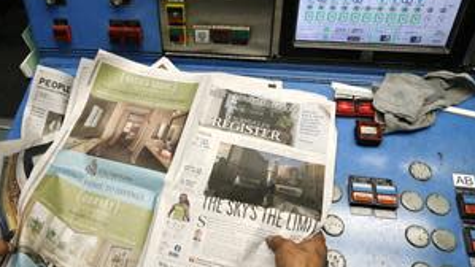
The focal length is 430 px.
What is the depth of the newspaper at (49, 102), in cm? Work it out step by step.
Edges: (49, 66), (30, 140)
Physical size ≈ 16.3 cm
Size in pixels = sqrt((49 - 30)^2 + (140 - 66)^2) = 76 px
Depth = focal length * physical size / size in pixels = 430 * 16.3 / 76 = 92.2 cm
